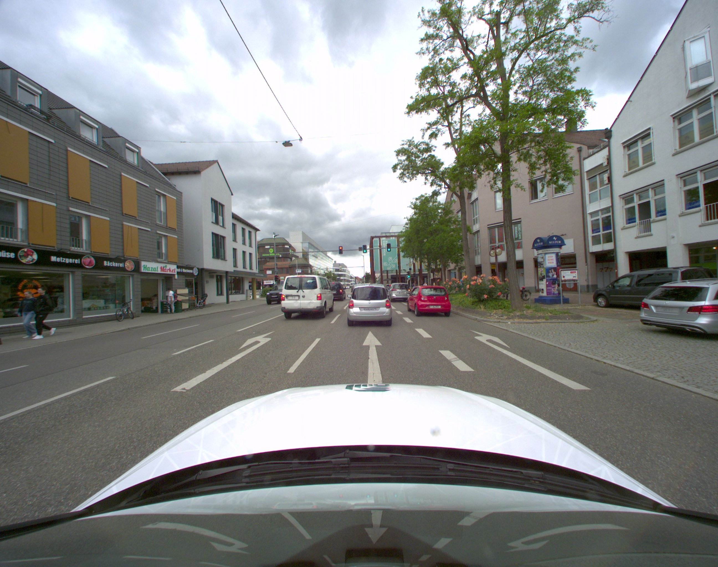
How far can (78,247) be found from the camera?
13.6 metres

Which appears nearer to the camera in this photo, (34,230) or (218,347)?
(218,347)

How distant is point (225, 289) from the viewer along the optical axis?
1230 inches

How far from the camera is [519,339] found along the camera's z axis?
732 centimetres

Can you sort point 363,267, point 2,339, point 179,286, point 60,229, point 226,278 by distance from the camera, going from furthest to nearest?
point 363,267
point 226,278
point 179,286
point 60,229
point 2,339

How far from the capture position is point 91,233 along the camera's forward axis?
44.2ft

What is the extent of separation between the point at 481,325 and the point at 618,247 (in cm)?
1643

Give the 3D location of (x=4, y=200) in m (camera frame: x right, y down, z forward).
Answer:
(-14.15, -3.15, 10.57)

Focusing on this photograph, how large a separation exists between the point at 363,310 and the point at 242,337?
3901 mm

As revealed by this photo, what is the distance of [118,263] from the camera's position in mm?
14871

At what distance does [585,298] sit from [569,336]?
1435cm

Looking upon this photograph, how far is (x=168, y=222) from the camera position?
18.9 meters

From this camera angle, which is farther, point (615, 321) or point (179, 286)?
point (179, 286)

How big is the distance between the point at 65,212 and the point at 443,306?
58.7 feet

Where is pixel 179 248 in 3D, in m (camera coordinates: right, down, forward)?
(-13.70, -2.44, 19.96)

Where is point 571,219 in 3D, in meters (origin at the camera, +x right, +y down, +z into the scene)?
(17.90, -5.34, 23.13)

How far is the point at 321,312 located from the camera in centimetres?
1210

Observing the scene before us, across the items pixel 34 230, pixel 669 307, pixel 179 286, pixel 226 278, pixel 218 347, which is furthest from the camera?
pixel 226 278

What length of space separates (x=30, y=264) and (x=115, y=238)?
14.1 feet

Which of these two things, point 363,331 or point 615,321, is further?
point 615,321

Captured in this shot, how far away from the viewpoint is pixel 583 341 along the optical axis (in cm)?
686

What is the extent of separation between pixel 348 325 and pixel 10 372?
25.8ft

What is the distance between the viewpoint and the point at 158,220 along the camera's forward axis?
60.1 ft
